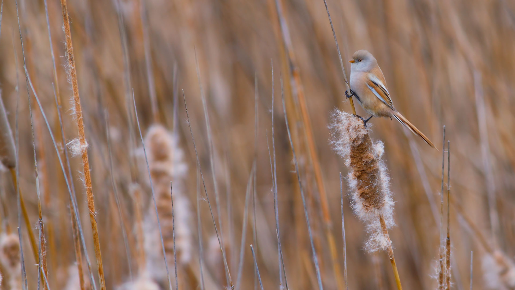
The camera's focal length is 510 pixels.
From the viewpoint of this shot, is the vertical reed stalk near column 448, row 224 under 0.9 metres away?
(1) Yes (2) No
(1) Yes
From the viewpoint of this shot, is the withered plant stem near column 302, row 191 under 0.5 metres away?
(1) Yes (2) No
(2) No
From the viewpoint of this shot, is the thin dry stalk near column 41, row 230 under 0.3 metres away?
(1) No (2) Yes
(1) No
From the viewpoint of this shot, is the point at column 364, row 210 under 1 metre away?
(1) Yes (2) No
(1) Yes
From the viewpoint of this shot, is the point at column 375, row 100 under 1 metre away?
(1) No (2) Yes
(2) Yes
